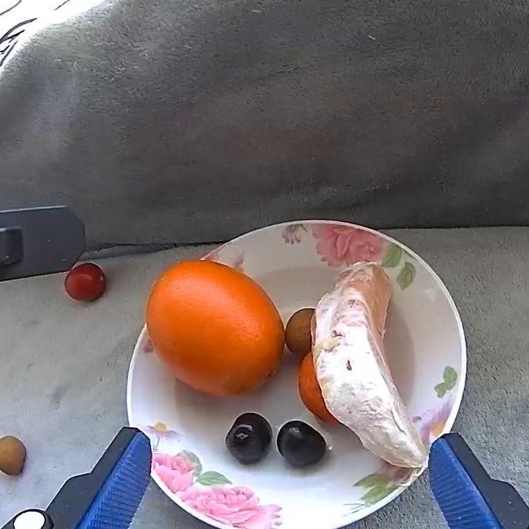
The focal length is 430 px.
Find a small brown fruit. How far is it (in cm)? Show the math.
Pixel: (297, 334)
Edge pixels: (297, 355), (300, 309)
Span in the image = √((300 - 297)² + (355 - 309)²) = 46 px
Real span ≈ 2.4 cm
Depth = focal length · real span / span in the image = 430 · 2.4 / 46 = 22.4 cm
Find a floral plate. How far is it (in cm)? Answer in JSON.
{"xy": [266, 498], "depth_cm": 18.8}
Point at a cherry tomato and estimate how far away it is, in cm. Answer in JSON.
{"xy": [84, 281], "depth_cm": 30.4}
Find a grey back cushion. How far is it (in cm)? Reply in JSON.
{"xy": [475, 70], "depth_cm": 16.8}
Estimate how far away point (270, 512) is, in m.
0.18
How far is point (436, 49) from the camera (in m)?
0.16
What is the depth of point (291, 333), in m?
0.22
